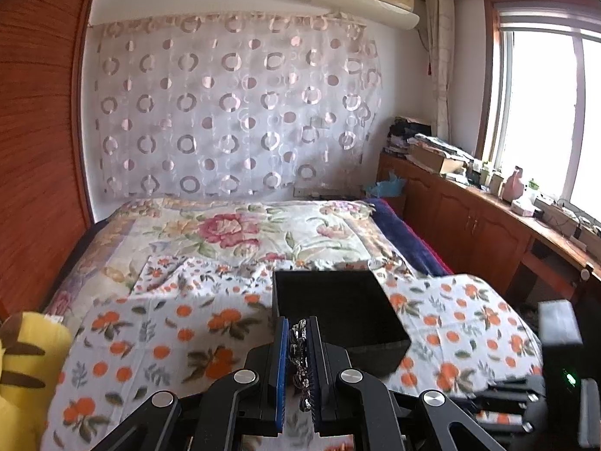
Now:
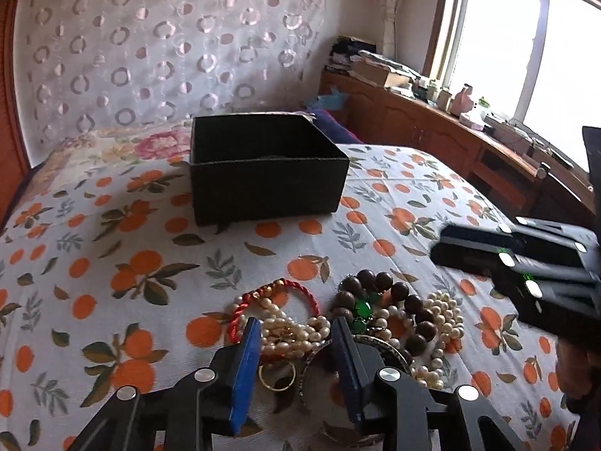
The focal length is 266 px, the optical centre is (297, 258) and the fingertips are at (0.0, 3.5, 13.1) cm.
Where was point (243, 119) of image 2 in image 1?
[319, 275]
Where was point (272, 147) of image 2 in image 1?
[344, 300]
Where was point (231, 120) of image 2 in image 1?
[309, 276]
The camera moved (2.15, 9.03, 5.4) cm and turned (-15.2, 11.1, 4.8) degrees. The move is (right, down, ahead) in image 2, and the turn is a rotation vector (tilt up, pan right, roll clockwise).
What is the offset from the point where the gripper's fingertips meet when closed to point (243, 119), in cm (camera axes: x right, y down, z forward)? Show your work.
Match in image 1: (319, 275)
Lens distortion: too large to triangulate
Depth ≈ 26.3 cm
Right of the camera ≈ -6.0 cm
Down from the camera ≈ -15.5 cm
From the fingertips = (right, down, depth) - fingertips = (-6.0, -15.5, 26.3) - (0.0, 3.5, 13.1) = (-6.0, -19.0, 13.2) cm
Would closing now pinch that exact spot? no
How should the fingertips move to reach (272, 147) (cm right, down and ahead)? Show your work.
Match in image 1: (344, 300)
Lens distortion: too large to triangulate
Depth ≈ 29.2 cm
Right of the camera ≈ -2.9 cm
Down from the camera ≈ -13.0 cm
From the fingertips = (right, down, depth) - fingertips = (-2.9, -13.0, 29.2) - (0.0, 3.5, 13.1) = (-2.9, -16.5, 16.1) cm
Would closing now pinch that exact spot? no
